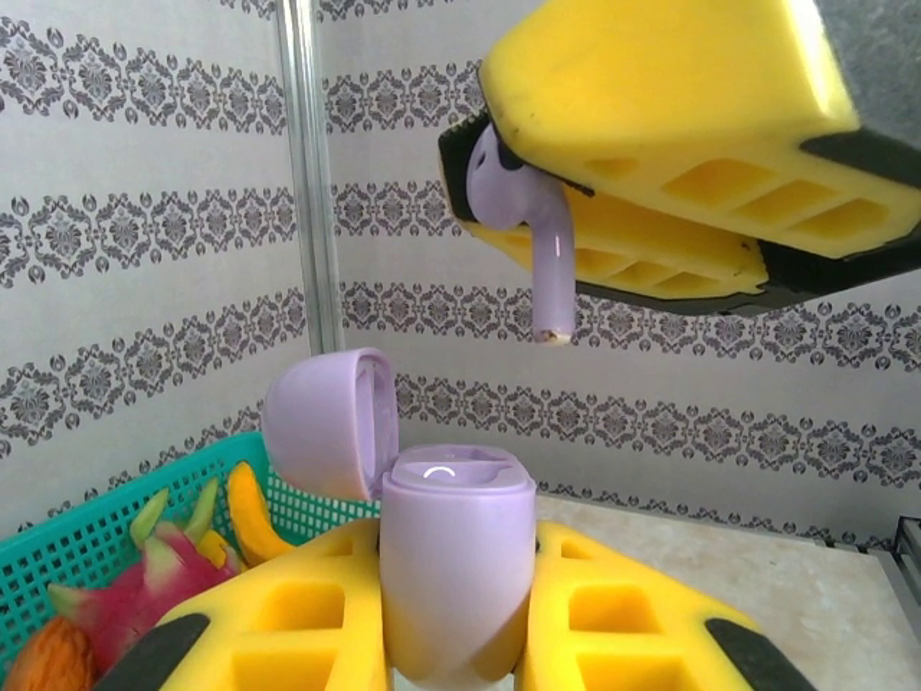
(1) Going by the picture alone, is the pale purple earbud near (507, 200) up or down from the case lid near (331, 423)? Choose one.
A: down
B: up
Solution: B
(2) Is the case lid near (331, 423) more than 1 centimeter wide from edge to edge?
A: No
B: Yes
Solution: B
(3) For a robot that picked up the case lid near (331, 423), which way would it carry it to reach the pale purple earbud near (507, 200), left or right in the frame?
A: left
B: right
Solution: B
